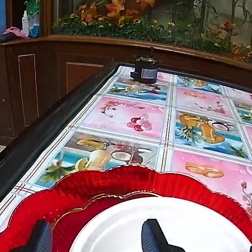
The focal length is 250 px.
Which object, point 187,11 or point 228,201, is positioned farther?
point 187,11

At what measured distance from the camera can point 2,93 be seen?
139.9cm

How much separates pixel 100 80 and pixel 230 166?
1.216ft

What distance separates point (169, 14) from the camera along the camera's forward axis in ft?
4.237

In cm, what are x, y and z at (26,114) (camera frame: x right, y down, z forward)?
(-64.3, -8.5, 152.1)

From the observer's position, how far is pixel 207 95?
0.593m

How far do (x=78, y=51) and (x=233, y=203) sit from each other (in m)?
1.338

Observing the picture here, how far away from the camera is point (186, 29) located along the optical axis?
131.6cm

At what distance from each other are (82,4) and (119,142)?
4.169 feet

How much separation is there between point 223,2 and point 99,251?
56.98 inches

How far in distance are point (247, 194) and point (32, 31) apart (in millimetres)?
1441

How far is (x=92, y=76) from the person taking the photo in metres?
0.615

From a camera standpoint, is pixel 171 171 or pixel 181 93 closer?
pixel 171 171

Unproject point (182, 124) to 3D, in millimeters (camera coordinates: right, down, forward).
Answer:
(99, -5, 426)

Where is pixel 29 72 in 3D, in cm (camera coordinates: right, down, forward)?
(-58.0, -34.4, 141.2)

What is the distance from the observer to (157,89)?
57.7 centimetres

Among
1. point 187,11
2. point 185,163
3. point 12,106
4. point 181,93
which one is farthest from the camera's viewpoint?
point 12,106

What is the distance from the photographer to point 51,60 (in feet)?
4.675

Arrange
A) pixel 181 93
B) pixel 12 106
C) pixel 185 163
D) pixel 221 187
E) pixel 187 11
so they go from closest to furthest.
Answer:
pixel 221 187 < pixel 185 163 < pixel 181 93 < pixel 187 11 < pixel 12 106

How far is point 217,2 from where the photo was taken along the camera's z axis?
1210 millimetres

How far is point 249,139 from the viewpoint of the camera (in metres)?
0.409

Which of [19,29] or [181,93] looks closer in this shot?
[181,93]

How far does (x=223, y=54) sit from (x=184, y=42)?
231mm
